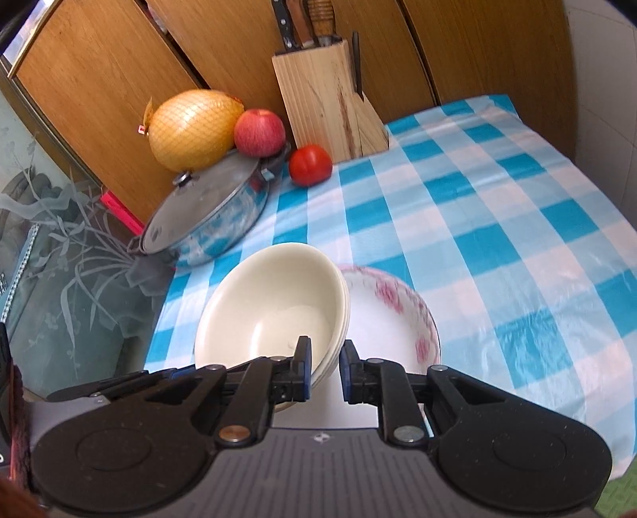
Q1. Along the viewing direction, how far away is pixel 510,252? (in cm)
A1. 24.5 cm

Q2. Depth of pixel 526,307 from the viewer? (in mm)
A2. 207 mm

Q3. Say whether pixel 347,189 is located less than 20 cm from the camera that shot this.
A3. No

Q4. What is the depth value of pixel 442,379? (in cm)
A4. 8.2 cm

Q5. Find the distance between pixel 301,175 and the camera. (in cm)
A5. 44.3 cm

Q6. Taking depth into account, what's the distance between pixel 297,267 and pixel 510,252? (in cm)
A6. 20.9 cm

